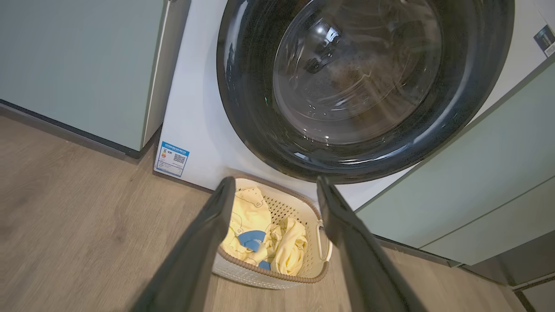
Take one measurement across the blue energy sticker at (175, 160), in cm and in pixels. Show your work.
Real size: about 6.9 cm
Endpoints: (159, 155), (185, 164)
Apparent size = sqrt((185 - 159)^2 + (164 - 155)^2) = 28 px
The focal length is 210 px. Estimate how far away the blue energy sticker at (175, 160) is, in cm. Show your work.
Distance from the camera = focal length * real size / apparent size = 210 * 6.9 / 28 = 51.8 cm
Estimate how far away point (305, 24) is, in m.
0.35
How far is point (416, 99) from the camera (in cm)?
40.5
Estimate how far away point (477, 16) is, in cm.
29.8
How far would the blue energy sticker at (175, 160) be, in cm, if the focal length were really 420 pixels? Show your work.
Distance from the camera = focal length * real size / apparent size = 420 * 6.9 / 28 = 103.5 cm
